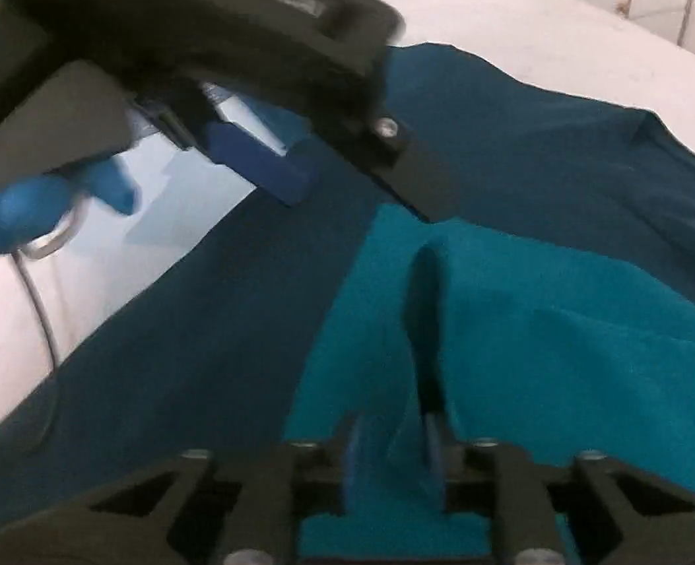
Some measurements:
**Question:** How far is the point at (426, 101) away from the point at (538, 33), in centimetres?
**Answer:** 20.4

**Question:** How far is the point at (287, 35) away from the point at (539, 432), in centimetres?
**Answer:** 15.3

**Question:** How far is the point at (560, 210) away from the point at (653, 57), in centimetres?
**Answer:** 30.0

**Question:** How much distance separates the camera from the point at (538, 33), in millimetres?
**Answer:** 446

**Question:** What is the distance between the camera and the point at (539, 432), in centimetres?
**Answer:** 16.5

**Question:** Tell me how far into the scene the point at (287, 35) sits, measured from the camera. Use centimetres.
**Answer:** 10.6

